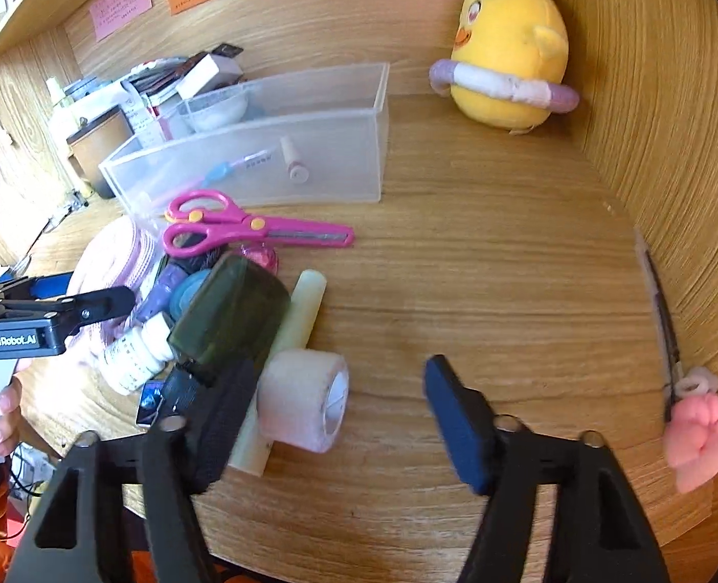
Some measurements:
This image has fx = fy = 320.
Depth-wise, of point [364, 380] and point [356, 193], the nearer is point [364, 380].
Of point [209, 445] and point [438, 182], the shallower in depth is point [209, 445].
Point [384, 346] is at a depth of 153 mm.
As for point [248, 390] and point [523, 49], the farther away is point [523, 49].
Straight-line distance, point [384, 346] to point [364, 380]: 20 mm.
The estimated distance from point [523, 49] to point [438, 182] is 156 mm.
